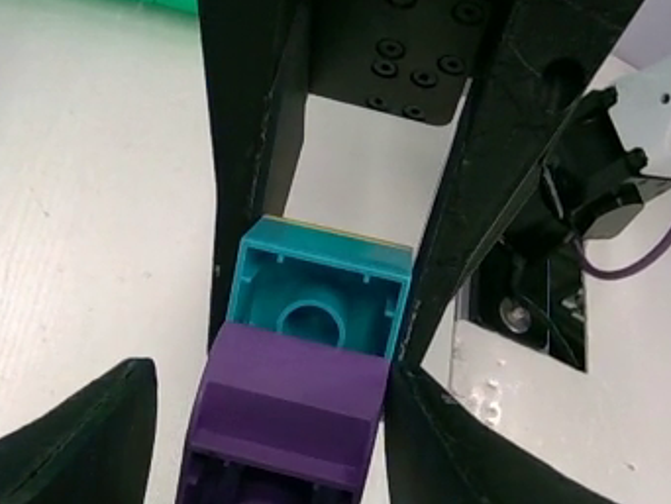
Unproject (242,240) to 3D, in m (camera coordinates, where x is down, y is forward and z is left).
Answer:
(-0.002, 0.140, 0.017)

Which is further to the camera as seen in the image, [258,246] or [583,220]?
[583,220]

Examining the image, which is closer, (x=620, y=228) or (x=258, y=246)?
(x=258, y=246)

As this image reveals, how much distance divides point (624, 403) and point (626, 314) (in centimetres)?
8.4

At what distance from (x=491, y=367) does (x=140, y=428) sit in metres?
0.454

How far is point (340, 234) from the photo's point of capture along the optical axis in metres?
0.147

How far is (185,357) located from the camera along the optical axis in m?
0.440

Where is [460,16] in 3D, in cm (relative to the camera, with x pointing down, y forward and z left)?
(-4.9, 16.5, -2.6)

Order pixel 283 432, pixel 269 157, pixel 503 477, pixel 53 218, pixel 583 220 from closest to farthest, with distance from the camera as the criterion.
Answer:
1. pixel 503 477
2. pixel 283 432
3. pixel 269 157
4. pixel 53 218
5. pixel 583 220

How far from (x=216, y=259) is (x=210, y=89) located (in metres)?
0.034

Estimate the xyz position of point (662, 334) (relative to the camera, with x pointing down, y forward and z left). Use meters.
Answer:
(0.072, 0.678, -0.283)

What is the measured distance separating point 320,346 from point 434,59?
7.9cm

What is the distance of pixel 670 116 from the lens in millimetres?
480

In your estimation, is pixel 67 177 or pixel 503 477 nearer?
pixel 503 477

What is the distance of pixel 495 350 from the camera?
1.871 feet

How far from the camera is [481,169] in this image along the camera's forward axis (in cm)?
14.5

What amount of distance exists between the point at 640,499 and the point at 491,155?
0.521 metres

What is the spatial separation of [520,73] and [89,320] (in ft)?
1.109

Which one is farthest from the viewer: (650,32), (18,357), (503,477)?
(650,32)

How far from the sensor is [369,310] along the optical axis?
140 mm

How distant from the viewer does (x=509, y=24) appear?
0.432 feet

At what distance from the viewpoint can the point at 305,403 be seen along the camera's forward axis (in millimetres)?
126

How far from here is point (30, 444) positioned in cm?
9.5
